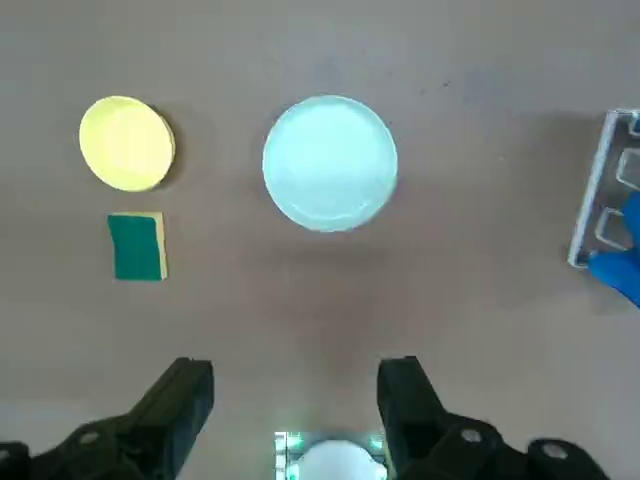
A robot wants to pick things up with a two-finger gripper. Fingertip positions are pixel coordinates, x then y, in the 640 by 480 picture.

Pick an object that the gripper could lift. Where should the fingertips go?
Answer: [[121, 89], [129, 116]]

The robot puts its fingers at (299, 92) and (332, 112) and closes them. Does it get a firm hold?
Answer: No

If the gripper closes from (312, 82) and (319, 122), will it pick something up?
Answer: Yes

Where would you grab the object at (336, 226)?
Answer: [[355, 199], [367, 229]]

